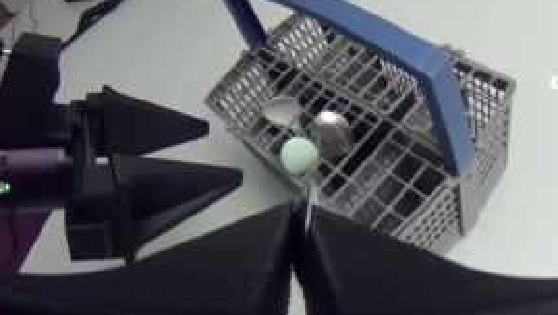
The point at (x=178, y=200) and the point at (x=454, y=236) differ in depth, and the closer of them is the point at (x=178, y=200).
The point at (x=51, y=134) appears at a camera distance of 21.7 centimeters.
Between the point at (x=8, y=101) and the point at (x=178, y=200), the distance is 10.6 centimeters.
Of the point at (x=26, y=26) and the point at (x=381, y=84), nearest the camera position is the point at (x=381, y=84).
